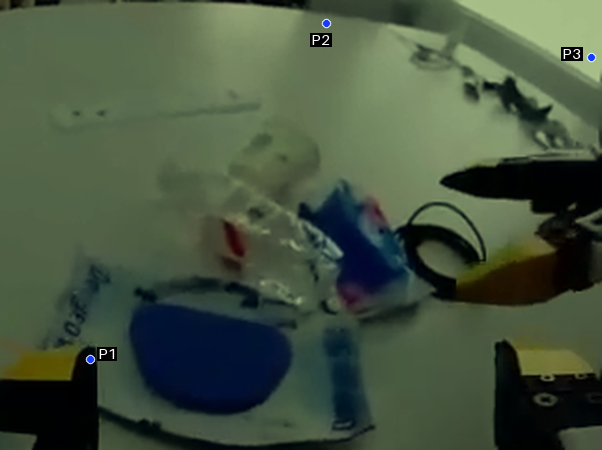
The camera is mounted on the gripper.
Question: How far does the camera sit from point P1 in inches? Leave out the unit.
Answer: 3.9

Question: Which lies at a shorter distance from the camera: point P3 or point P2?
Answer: point P2

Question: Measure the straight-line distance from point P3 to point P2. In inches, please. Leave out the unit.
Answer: 66.3

